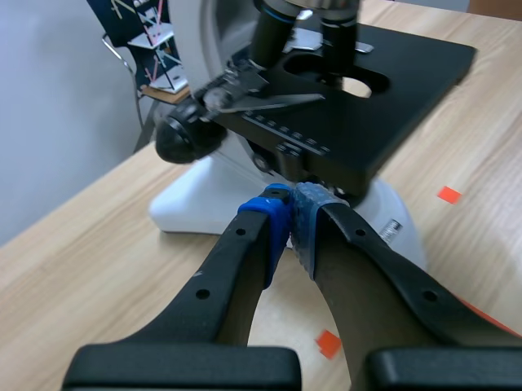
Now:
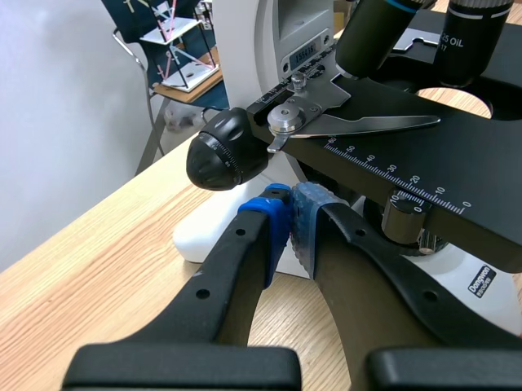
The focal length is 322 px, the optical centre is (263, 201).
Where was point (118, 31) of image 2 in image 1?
[107, 36]
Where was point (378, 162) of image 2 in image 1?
[275, 126]
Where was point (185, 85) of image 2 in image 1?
[171, 87]
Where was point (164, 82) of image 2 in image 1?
[151, 84]
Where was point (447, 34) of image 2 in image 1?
[324, 38]
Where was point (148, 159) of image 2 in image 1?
hidden
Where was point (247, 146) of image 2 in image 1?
[202, 126]
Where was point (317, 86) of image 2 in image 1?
[246, 77]
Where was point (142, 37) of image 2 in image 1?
[130, 42]
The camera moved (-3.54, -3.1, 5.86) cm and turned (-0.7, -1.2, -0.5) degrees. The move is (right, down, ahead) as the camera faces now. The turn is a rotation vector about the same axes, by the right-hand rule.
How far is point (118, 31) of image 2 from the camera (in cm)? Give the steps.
Same point in image 1: (107, 36)
Lens distortion: small
Without the rotation = (107, 36) rotated by (0.7, 1.2, 0.5) degrees = (116, 31)
Disparity in x = 116 - 118 = -2 px, too small to triangulate
Depth by eye: about 108.0 cm
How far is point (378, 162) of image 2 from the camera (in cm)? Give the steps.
Same point in image 1: (275, 126)
Lens distortion: small
Without the rotation = (275, 126) rotated by (0.7, 1.2, 0.5) degrees = (282, 122)
Disparity in x = 282 - 378 = -96 px
Pixels from centre = 282 - 263 = 19 px
Depth = (focal length * move right - pixels from centre * move ahead) / disparity = (322 * (-3.54) - 19 * 5.86) / (-96) = (-1139.88 - 111.34) / (-96) = -1251.22 / (-96) = 13.0 cm
